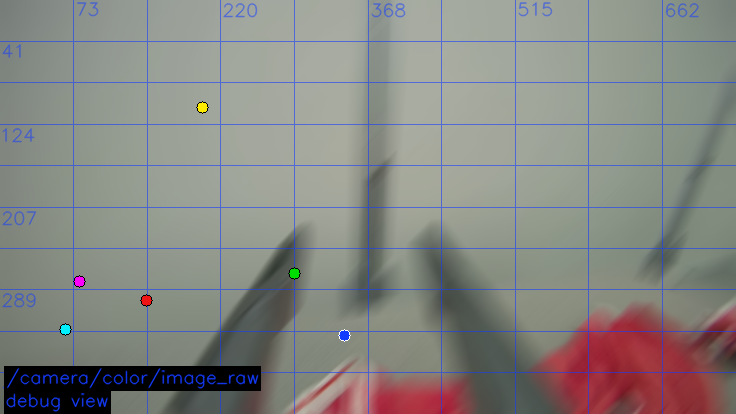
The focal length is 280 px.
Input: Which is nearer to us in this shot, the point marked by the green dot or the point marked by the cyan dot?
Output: point marked by the green dot
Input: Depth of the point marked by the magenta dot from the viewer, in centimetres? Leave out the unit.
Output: 50.0
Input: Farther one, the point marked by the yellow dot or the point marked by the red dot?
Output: point marked by the red dot
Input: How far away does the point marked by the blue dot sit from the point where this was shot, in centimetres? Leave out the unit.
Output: 33.1
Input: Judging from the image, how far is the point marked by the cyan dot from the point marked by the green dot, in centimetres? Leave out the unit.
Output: 75.4
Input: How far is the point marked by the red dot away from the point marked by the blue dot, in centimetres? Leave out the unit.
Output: 47.3
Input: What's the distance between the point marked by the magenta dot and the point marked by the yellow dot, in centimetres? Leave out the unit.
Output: 40.2
